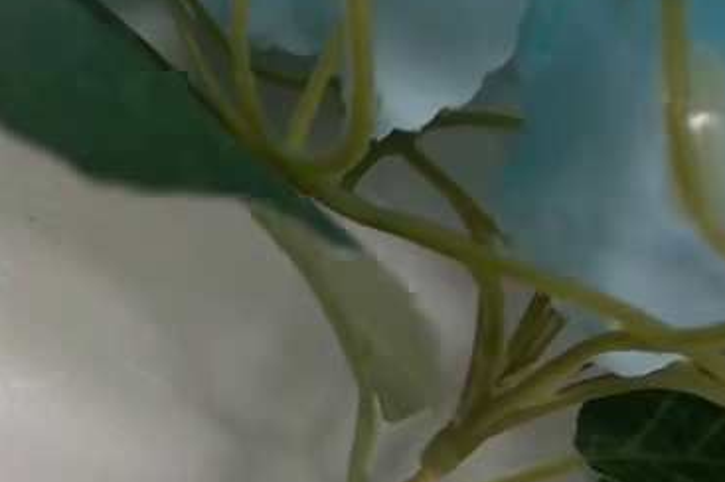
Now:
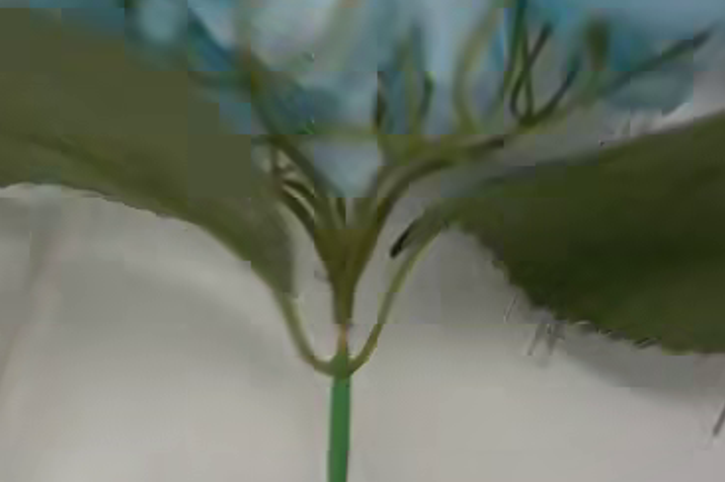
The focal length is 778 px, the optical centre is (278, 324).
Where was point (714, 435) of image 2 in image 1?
out of view
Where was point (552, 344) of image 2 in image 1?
out of view
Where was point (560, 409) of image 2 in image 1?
out of view
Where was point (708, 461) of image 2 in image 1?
out of view
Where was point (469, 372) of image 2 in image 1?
out of view
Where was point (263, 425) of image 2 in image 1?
out of view
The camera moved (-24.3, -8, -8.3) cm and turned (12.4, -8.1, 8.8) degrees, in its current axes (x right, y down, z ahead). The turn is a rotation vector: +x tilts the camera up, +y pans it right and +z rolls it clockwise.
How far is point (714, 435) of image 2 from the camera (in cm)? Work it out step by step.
Match in image 1: out of view, so can't triangulate
Depth ≈ 20.0 cm
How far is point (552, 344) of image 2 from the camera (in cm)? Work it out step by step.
Match in image 1: out of view, so can't triangulate
Depth ≈ 20.3 cm
